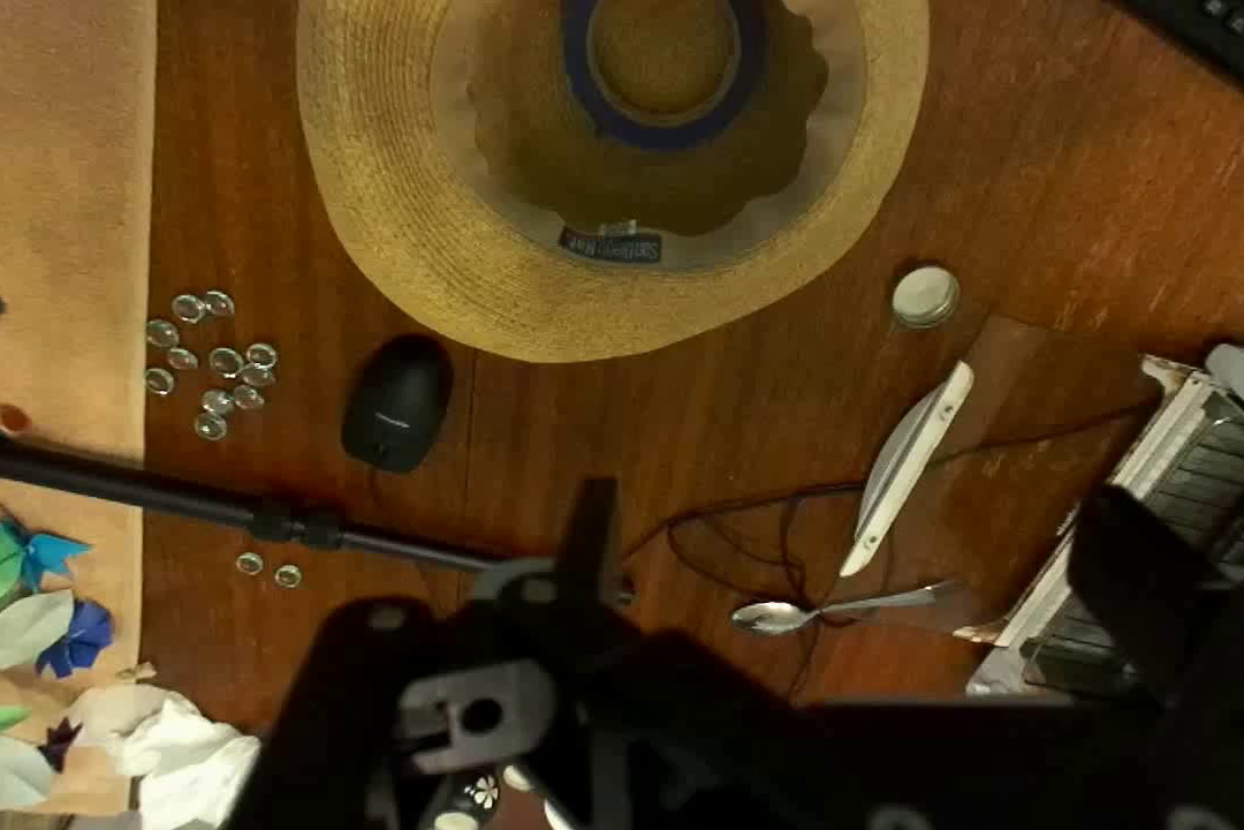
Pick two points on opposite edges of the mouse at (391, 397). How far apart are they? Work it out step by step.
Physical size ≈ 5.9 cm
Edges: (358, 382), (441, 420)
Size in the image = sqrt((441 - 358)^2 + (420 - 382)^2) = 91 px
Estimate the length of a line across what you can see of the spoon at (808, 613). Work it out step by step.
Physical size ≈ 17.3 cm
Edges: (734, 622), (938, 598)
Size in the image = sqrt((938 - 734)^2 + (622 - 598)^2) = 205 px
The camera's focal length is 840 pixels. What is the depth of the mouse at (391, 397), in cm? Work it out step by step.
Depth = focal length * physical size / size in the image = 840 * 5.9 / 91 = 54.5 cm
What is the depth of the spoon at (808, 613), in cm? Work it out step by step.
Depth = focal length * physical size / size in the image = 840 * 17.3 / 205 = 70.9 cm
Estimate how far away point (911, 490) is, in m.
0.650
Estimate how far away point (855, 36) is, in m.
0.388
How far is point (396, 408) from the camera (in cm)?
56.2
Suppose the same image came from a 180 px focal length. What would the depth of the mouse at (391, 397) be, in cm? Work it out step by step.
Depth = focal length * physical size / size in the image = 180 * 5.9 / 91 = 11.7 cm
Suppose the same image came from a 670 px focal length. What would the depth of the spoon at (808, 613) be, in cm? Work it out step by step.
Depth = focal length * physical size / size in the image = 670 * 17.3 / 205 = 56.5 cm
